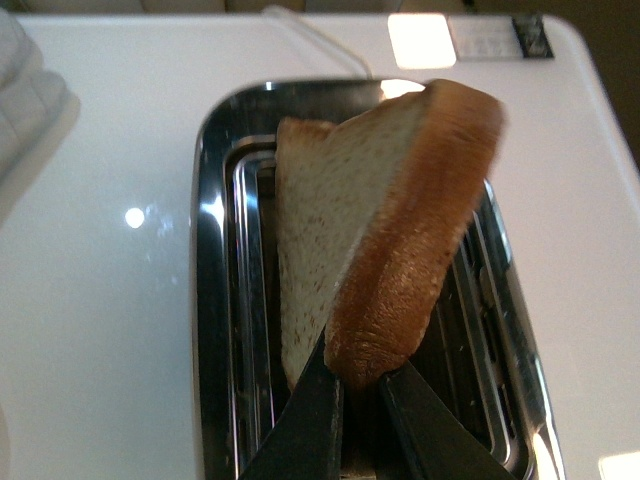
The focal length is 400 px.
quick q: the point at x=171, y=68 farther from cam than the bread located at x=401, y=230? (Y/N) Y
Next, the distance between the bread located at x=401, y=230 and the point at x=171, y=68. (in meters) 0.450 m
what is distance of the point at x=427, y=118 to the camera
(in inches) 3.2 in
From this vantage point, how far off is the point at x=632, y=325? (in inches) 15.8 in
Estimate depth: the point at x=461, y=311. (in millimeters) 189 mm
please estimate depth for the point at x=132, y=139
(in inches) 16.0 in
